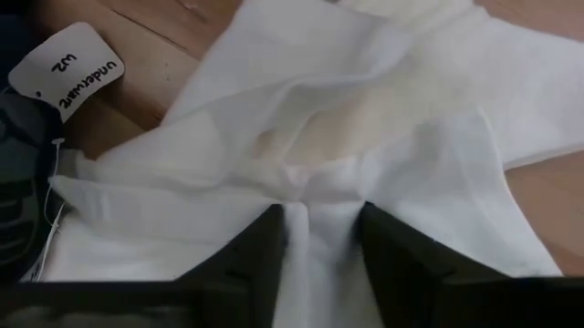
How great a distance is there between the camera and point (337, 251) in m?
0.112

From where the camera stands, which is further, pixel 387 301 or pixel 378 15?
pixel 378 15

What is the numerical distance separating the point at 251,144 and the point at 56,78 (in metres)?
0.108

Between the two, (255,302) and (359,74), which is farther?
(359,74)

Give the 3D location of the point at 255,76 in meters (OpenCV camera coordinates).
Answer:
(-0.018, -0.040, 0.134)

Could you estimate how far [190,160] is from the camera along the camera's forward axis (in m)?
0.133

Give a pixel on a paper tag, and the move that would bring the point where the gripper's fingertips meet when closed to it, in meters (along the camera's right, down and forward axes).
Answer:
(68, 58), offset (-0.127, -0.073, 0.040)

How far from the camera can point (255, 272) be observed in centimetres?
6.0

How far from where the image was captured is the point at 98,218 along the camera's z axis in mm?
134

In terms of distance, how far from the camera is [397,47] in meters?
0.120

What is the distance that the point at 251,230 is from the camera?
0.266 feet

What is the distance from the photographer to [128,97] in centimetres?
15.7

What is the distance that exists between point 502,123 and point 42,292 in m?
0.134

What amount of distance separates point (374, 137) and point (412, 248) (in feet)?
0.198

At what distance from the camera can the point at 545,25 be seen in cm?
11.0

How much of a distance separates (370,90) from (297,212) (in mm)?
59

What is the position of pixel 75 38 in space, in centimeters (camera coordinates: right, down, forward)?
(-11.5, -6.6, 15.2)

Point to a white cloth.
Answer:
(324, 205)
